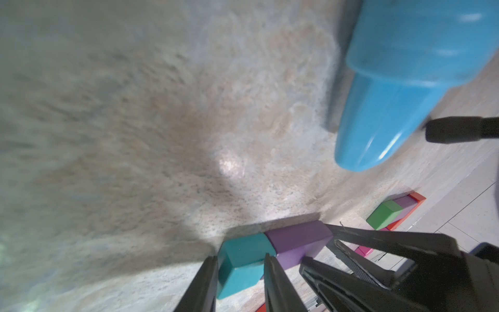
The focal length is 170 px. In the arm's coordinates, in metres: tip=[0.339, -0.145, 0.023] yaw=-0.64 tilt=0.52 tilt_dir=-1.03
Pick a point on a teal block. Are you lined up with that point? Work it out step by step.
Teal block: pixel (241, 254)
Spot straight below the gripper: (242, 262)
Error right in the picture ~ 0.000 m
Error up in the picture ~ 0.009 m
Picture right, in the arm's axes = (cos(yaw), sin(yaw)) = (cos(-0.64), sin(-0.64)) = (0.802, -0.597)
Picture up, in the arm's axes = (-sin(yaw), cos(yaw)) = (0.597, 0.802)
Move = error right * picture right + error up * picture up = 0.000 * (0.802, -0.597) + 0.009 * (0.597, 0.802) = (0.005, 0.007) m
New position = tip + move = (0.339, -0.145) + (0.005, 0.007) = (0.344, -0.138) m
Distance to move = sqrt(0.005**2 + 0.007**2) = 0.009 m
Lined up (within 0.02 m)? 0.009 < 0.02, so yes
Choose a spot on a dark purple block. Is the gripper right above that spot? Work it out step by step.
Dark purple block: pixel (406, 202)
Spot straight below the gripper: (242, 262)
Error right in the picture ~ 0.245 m
Error up in the picture ~ -0.082 m (measured in the arm's xy plane; from this camera angle, the point appears above the landing spot)
Picture right, in the arm's axes = (cos(yaw), sin(yaw)) = (cos(-0.64), sin(-0.64)) = (0.802, -0.597)
Picture up, in the arm's axes = (-sin(yaw), cos(yaw)) = (0.597, 0.802)
Move = error right * picture right + error up * picture up = 0.245 * (0.802, -0.597) + (-0.082) * (0.597, 0.802) = (0.148, -0.212) m
New position = tip + move = (0.339, -0.145) + (0.148, -0.212) = (0.487, -0.357) m
Distance to move = sqrt(0.148**2 + (-0.212)**2) = 0.259 m
Lined up (within 0.02 m)? 0.259 >= 0.02, so no
